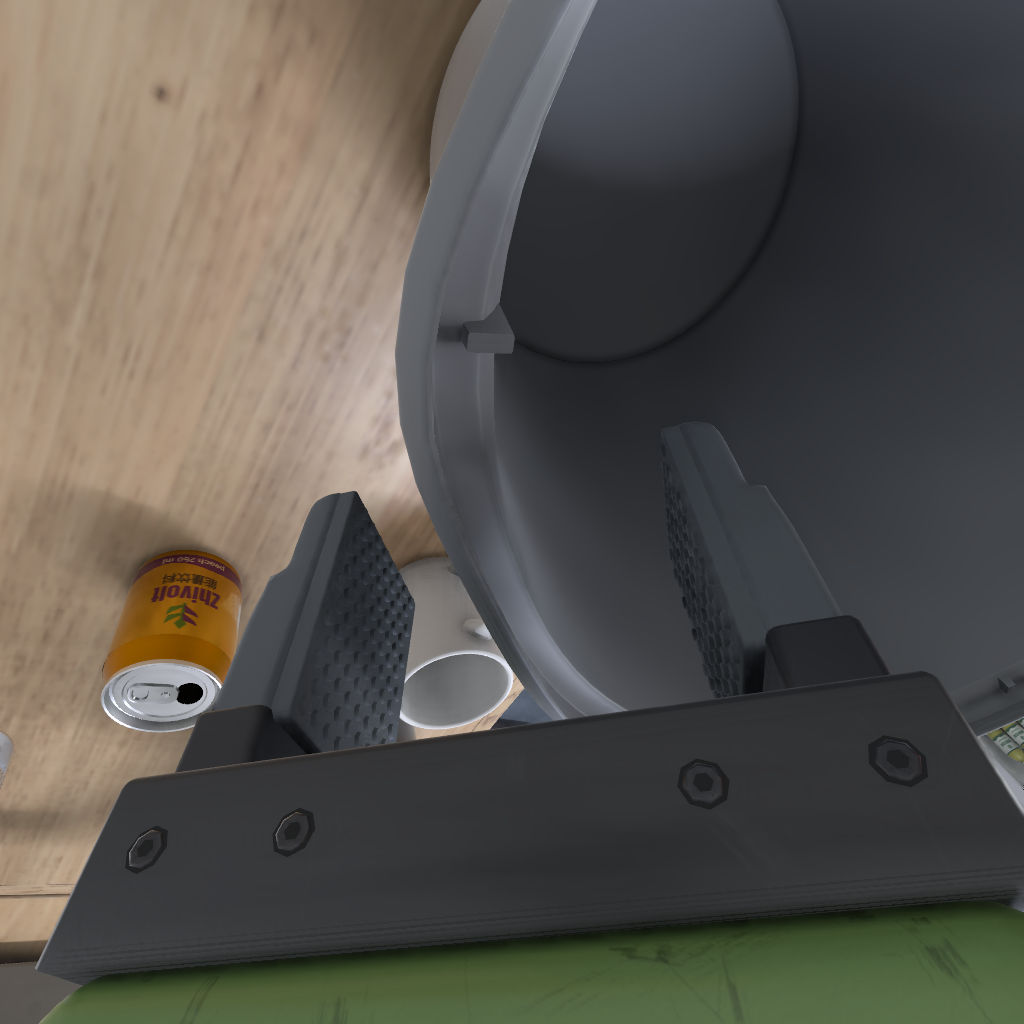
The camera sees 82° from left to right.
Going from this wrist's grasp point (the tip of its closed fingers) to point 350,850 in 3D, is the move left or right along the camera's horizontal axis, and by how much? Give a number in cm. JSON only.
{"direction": "left", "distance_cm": 1.9}

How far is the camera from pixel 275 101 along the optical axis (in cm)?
25.9

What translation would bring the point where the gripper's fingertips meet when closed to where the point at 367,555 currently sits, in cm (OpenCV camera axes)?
(-3.2, 0.6, -1.0)

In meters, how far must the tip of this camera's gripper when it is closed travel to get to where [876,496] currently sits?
0.208

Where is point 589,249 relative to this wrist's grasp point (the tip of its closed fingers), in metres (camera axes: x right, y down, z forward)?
(0.041, -0.150, 0.199)

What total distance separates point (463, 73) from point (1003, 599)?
0.865ft

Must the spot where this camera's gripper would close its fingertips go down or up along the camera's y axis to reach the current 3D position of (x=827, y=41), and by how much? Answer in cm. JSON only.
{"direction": "up", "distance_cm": 22.6}

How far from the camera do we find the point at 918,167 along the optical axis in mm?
271

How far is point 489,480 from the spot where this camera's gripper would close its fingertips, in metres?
0.033

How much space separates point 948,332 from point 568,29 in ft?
0.912

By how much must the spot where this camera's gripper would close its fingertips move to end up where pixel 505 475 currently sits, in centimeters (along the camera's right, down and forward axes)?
(-0.4, -1.3, 3.2)

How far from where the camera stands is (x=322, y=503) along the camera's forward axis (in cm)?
12.1

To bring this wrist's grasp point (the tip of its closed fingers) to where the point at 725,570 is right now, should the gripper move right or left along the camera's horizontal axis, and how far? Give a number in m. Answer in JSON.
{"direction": "right", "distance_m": 0.028}

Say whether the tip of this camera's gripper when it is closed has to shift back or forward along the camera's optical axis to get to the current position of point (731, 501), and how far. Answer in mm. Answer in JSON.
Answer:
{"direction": "back", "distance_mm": 37}

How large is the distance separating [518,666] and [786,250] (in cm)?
33.2

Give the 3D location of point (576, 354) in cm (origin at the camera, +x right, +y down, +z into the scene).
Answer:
(4.0, -9.8, 36.7)

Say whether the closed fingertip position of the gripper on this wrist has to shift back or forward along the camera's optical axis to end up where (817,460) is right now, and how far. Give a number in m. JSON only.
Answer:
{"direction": "forward", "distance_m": 0.154}

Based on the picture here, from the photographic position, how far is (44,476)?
32.8 cm

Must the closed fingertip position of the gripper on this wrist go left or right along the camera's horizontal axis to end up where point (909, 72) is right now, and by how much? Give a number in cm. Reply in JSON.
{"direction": "right", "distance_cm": 17.0}

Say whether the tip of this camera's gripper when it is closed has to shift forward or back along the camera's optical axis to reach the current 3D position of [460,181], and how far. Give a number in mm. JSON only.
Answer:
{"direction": "back", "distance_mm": 71}
